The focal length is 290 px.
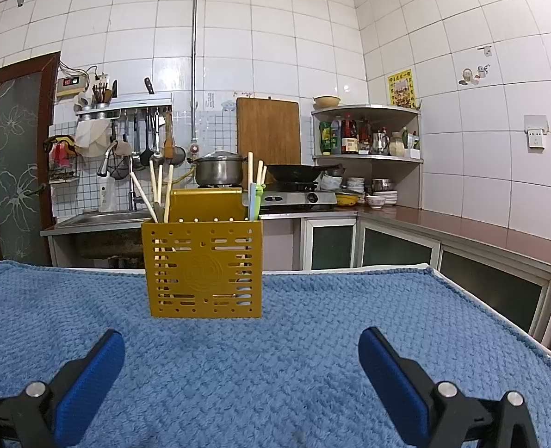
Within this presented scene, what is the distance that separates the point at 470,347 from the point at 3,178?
7.605ft

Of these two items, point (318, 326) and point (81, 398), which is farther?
point (318, 326)

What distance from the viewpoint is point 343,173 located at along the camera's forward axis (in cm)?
204.1

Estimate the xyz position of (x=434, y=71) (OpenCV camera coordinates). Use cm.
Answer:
(103.6, -97.7, 142.1)

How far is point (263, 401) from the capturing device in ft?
0.693

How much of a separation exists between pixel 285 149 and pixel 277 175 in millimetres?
392

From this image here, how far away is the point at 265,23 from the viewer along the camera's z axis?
170.8cm

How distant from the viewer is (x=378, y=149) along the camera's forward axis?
1.686 meters

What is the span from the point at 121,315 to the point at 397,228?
3.728 feet

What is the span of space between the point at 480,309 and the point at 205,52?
193.1 centimetres

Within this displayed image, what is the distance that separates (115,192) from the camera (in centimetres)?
150.2

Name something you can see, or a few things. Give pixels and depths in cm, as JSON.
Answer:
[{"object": "upright utensil holder", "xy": [202, 270], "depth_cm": 34.6}]

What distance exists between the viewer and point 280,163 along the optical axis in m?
1.861

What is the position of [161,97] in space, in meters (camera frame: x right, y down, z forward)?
(-0.670, -0.790, 1.528)

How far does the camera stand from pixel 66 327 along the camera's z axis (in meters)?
0.281

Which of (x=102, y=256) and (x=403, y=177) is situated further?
(x=403, y=177)

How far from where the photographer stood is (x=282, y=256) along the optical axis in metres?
1.415

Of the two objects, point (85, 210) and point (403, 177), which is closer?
point (85, 210)
